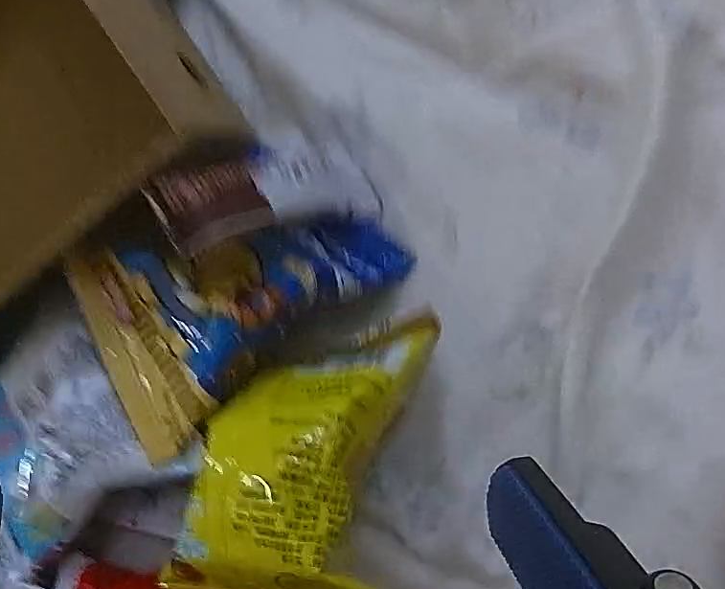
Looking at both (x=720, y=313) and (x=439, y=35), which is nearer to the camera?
(x=720, y=313)

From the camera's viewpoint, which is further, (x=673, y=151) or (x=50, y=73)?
(x=50, y=73)

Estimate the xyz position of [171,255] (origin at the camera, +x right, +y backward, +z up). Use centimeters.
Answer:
(-6.0, -17.8, 1.2)

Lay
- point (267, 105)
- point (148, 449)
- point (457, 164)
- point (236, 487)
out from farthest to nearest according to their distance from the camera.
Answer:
point (267, 105), point (457, 164), point (148, 449), point (236, 487)

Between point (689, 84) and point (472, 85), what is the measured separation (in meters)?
0.081

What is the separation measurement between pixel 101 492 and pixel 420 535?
0.360ft

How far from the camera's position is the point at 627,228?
7.06 inches

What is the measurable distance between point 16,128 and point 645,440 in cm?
29.7

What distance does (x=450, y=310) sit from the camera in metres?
0.196

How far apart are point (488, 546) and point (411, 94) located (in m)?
0.161

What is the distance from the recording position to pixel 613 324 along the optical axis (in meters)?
0.177

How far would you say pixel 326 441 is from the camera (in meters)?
0.152

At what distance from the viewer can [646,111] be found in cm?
17.5

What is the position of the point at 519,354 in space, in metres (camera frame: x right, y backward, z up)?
(0.051, -0.187, -0.019)

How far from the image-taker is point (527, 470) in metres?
0.105

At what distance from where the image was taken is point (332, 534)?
0.470 ft

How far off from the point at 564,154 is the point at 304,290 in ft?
0.328

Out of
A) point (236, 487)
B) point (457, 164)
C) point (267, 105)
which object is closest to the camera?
point (236, 487)

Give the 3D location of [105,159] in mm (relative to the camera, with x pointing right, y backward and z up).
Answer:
(-114, -244, 62)

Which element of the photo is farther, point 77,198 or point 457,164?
point 77,198

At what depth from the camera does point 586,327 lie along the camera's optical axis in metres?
0.180

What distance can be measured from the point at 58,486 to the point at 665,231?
0.221 meters

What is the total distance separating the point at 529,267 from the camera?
190 millimetres
